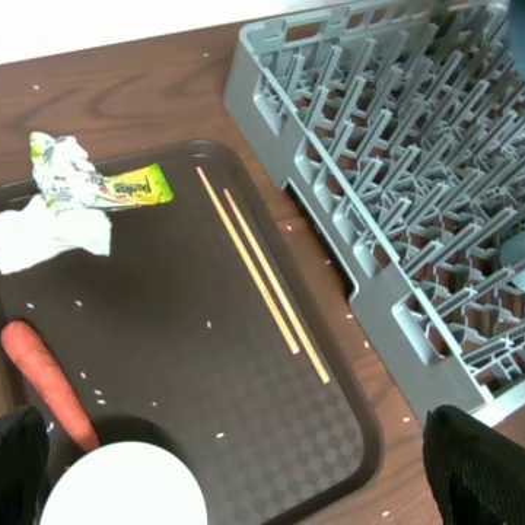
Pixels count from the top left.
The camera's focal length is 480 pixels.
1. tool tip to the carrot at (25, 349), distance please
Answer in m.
roughly 0.36 meters
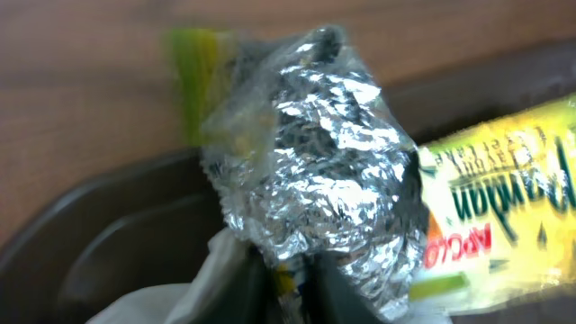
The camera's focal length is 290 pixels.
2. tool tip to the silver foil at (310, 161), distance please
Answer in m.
roughly 0.04 meters
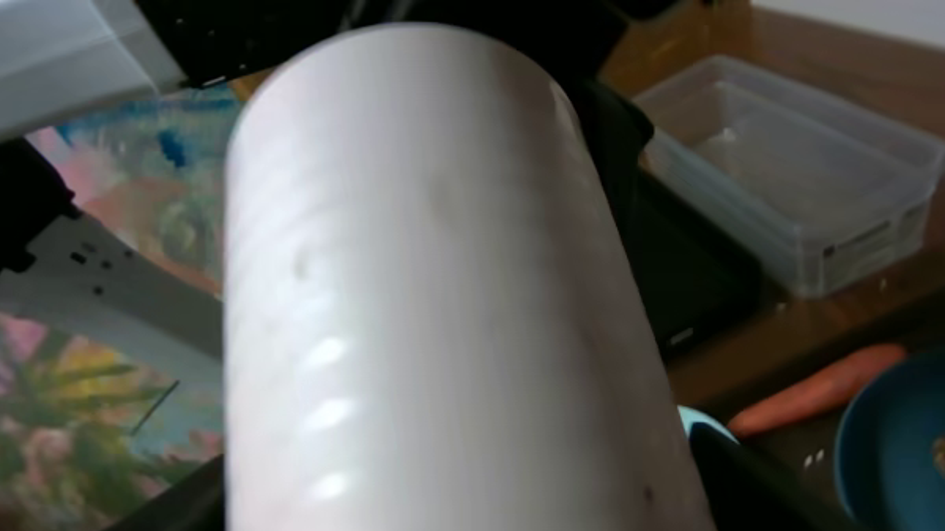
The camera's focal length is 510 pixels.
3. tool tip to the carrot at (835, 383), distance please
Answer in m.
roughly 0.37 meters
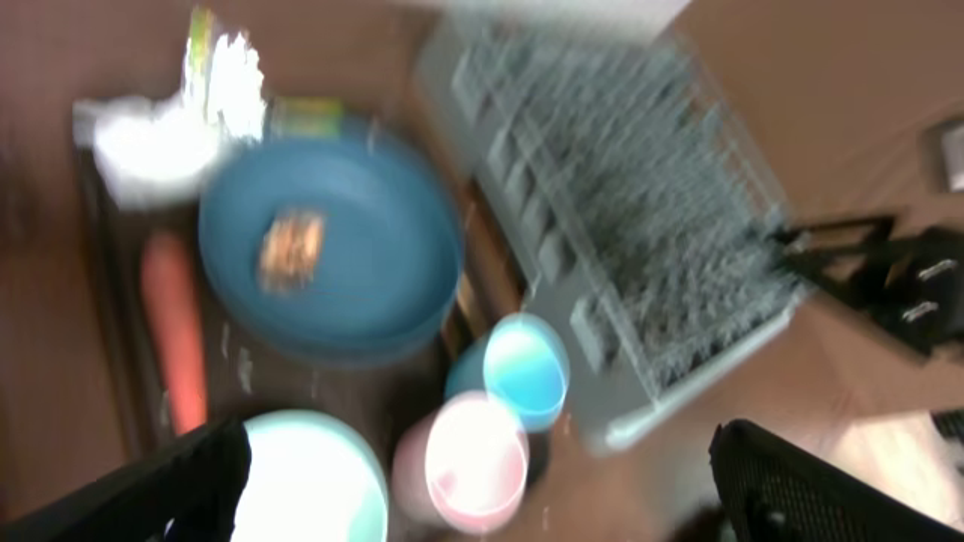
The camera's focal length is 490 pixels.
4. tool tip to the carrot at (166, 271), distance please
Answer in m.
roughly 0.31 meters
